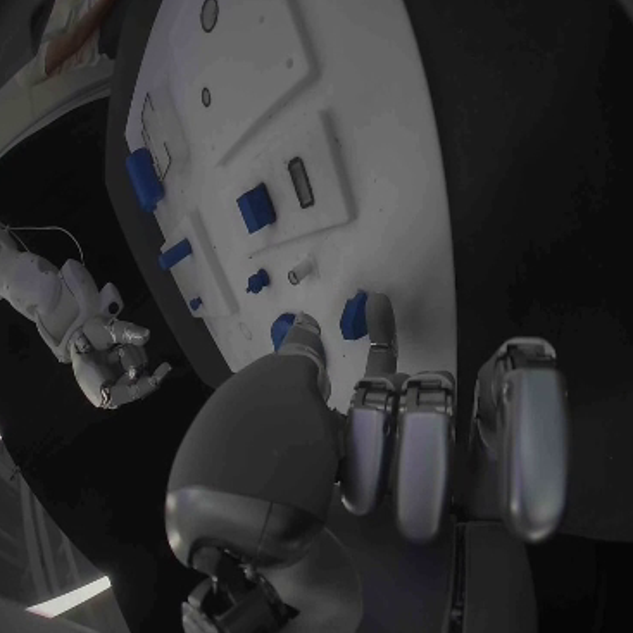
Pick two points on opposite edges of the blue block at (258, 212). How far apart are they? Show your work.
True size ≈ 2.1 cm
Opposite edges: (248, 191), (265, 225)
Apparent size = sqrt((265 - 248)^2 + (225 - 191)^2) = 38 px
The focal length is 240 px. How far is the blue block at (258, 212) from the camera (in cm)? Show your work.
Distance from the camera = focal length * true size / apparent size = 240 * 2.1 / 38 = 13.3 cm
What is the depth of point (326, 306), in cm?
18.1
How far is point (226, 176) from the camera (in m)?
0.160
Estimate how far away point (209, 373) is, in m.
0.491
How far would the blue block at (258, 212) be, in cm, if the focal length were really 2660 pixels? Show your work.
Distance from the camera = focal length * true size / apparent size = 2660 * 2.1 / 38 = 147.0 cm
